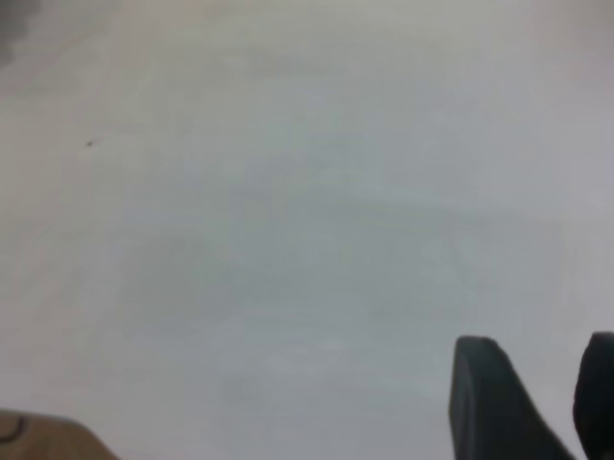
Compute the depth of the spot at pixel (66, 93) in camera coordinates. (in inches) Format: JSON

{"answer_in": 23.1}

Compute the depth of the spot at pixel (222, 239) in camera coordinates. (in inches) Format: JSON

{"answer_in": 19.6}

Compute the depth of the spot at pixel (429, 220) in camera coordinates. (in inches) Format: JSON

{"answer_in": 19.9}

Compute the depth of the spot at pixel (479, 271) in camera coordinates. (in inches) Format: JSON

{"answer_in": 18.9}

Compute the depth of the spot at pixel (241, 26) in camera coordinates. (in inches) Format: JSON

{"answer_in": 25.0}

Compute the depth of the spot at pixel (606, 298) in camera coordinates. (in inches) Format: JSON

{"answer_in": 18.3}

